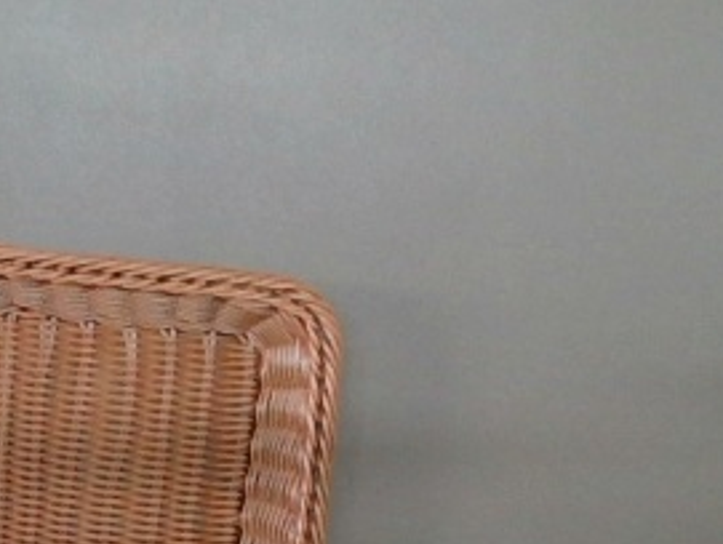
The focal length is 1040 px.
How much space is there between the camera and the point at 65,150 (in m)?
0.534

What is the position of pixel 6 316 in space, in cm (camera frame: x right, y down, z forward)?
(-18.8, 2.3, 53.0)

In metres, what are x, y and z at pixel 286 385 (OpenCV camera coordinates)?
(-0.039, 0.059, 0.530)

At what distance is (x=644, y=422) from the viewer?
0.598 meters

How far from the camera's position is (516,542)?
58.9cm

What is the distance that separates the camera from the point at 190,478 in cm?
55.2

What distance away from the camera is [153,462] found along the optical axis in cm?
54.8

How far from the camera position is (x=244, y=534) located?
55.5 cm

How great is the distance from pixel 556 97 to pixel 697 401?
186 mm

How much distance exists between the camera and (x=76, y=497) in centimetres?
54.1

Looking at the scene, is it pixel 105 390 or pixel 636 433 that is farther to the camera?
pixel 636 433

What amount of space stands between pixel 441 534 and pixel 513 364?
103mm

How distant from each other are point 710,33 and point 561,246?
0.134 meters

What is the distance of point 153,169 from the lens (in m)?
0.542

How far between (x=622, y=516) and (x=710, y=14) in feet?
0.898

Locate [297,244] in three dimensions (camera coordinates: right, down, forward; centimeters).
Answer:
(-3.5, -1.4, 55.8)

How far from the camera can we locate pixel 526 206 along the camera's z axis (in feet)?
1.897

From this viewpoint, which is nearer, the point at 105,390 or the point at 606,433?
the point at 105,390

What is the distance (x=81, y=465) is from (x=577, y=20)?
13.88 inches

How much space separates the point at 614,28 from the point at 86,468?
0.364m
